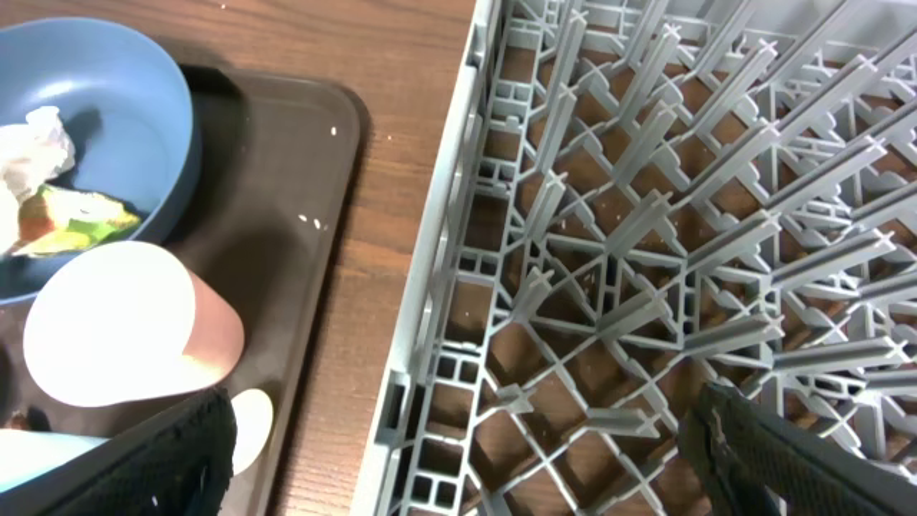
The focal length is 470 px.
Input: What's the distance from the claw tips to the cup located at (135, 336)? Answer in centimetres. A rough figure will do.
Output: 18 centimeters
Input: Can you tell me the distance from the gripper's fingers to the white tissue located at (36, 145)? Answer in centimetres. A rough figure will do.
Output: 35 centimeters
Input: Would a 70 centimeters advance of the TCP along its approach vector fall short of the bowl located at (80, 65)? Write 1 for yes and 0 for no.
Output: 0
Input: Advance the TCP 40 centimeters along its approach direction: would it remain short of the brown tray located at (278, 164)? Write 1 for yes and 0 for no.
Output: 0
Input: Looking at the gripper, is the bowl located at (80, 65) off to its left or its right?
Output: Left
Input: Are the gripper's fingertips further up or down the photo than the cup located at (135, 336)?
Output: Down
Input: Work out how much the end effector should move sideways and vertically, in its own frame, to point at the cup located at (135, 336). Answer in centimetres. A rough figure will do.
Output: Left 15 centimeters, then down 5 centimeters
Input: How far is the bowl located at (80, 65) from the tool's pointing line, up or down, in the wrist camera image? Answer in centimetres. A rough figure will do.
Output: Up 6 centimeters
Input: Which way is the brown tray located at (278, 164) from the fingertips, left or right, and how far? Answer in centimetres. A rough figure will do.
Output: Left 13 centimeters
